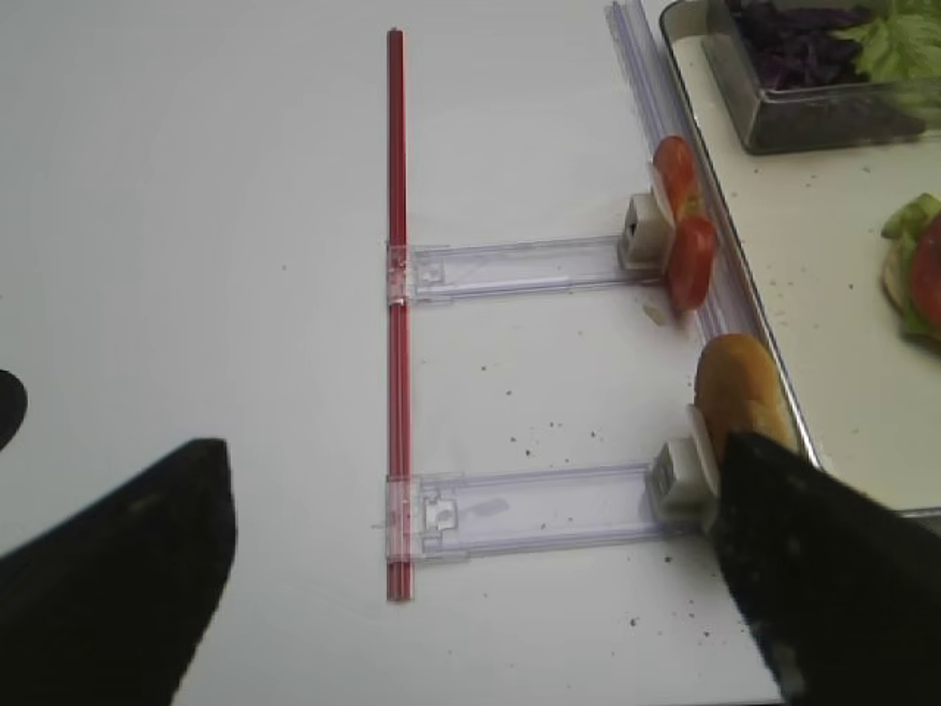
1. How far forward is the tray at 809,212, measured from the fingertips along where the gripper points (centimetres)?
About 30.7 cm, forward only.
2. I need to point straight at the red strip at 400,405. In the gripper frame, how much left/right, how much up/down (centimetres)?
The gripper should go 3.5 cm to the left and 10.3 cm down.
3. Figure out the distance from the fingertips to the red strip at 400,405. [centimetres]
The gap is 24.6 cm.
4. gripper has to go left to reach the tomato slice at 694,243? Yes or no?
no
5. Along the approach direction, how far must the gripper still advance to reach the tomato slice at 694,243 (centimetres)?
22.8 cm.
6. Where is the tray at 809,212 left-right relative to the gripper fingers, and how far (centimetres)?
Best guess: 19.6 cm to the right.
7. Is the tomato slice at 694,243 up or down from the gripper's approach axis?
It's down.
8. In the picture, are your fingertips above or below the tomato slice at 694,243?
In the picture, the fingertips are below the tomato slice at 694,243.
